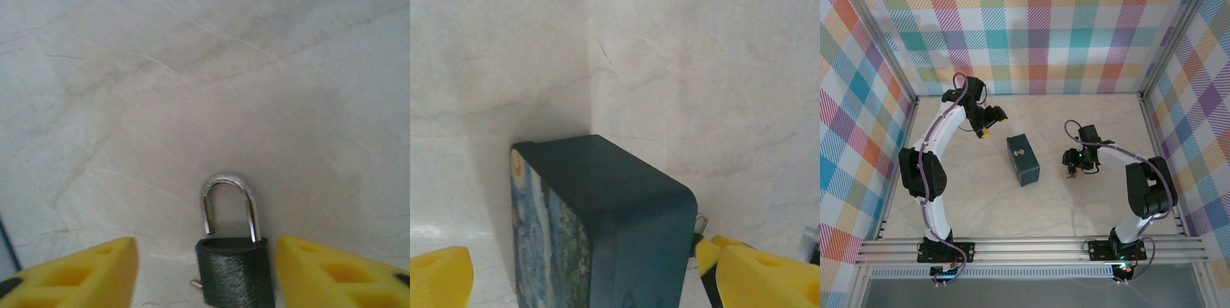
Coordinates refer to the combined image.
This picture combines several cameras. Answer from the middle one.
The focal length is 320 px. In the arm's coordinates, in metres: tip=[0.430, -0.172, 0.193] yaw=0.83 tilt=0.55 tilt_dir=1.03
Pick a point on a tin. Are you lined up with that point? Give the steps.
Tin: pixel (613, 206)
Spot straight below the gripper: (471, 122)
Offset right in the picture: about 0.045 m
Offset up in the picture: about -0.024 m
Picture right, in the arm's axes = (cos(yaw), sin(yaw)) = (cos(0.83), sin(0.83)) = (0.675, 0.738)
Picture up, in the arm's axes = (-sin(yaw), cos(yaw)) = (-0.738, 0.675)
Move = offset right * picture right + offset up * picture up = 0.045 * (0.675, 0.738) + (-0.024) * (-0.738, 0.675) = (0.048, 0.017) m
New position = tip + move = (0.430, -0.172) + (0.048, 0.017) = (0.478, -0.155) m
Distance to move = sqrt(0.048^2 + 0.017^2) = 0.051 m
Lined up (within 0.02 m)? 0.051 >= 0.02, so no
